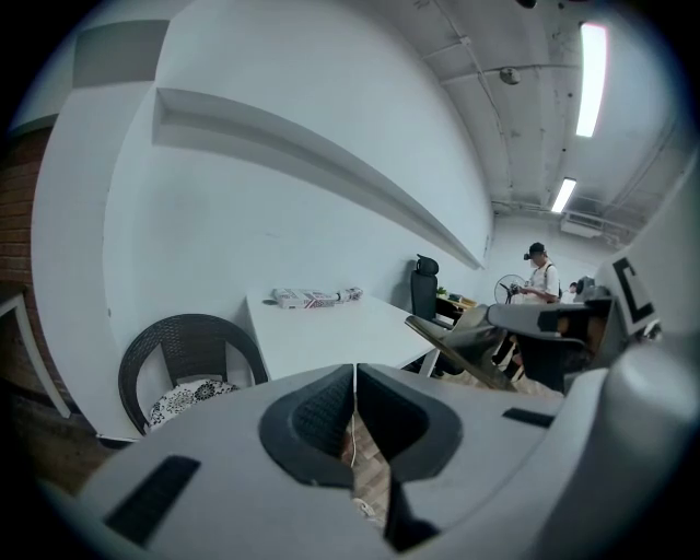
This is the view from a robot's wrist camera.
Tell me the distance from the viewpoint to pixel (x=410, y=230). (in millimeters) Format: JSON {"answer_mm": 1377}
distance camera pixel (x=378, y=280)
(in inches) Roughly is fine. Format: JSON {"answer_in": 49}
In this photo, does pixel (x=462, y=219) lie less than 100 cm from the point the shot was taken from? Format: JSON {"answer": false}
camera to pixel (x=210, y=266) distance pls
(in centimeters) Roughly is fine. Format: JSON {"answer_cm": 56}
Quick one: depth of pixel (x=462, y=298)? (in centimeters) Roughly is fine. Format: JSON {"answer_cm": 205}
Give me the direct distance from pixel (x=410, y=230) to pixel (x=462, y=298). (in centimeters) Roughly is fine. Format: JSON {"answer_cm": 141}
